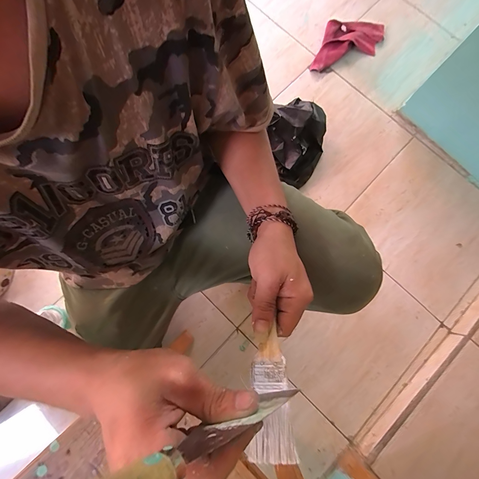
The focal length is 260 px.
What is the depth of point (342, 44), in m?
0.808
